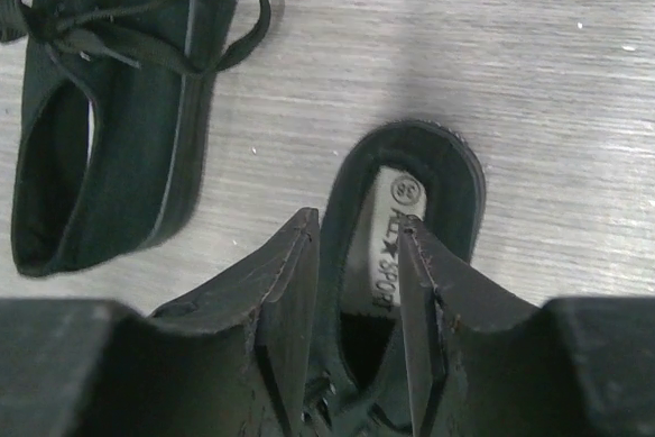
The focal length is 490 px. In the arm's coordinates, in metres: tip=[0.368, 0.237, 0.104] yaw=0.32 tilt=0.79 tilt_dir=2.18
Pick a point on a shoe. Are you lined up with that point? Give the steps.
Shoe: pixel (123, 21)
Where the gripper would land, going straight down: (382, 203)
Offset right in the picture ~ -0.116 m
Offset up in the picture ~ 0.071 m
Picture right, in the arm's axes = (cos(yaw), sin(yaw)) = (cos(0.32), sin(0.32)) = (0.949, 0.315)
Picture up, in the arm's axes = (-sin(yaw), cos(yaw)) = (-0.315, 0.949)
Move = offset right * picture right + offset up * picture up = -0.116 * (0.949, 0.315) + 0.071 * (-0.315, 0.949) = (-0.132, 0.031) m
Target = tip + move = (0.368, 0.237) + (-0.132, 0.031) = (0.236, 0.268) m
Distance to move = sqrt((-0.132)**2 + 0.031**2) = 0.136 m
Lined up (within 0.02 m)? 0.136 >= 0.02, so no
